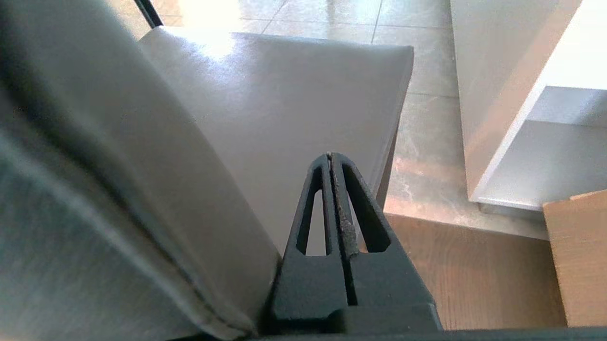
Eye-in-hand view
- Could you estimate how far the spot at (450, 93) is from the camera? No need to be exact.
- 126 cm
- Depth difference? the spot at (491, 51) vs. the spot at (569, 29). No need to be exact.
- 37 cm
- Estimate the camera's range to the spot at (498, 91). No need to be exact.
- 71 cm
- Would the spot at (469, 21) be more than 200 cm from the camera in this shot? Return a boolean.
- false
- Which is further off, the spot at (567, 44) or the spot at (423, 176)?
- the spot at (423, 176)
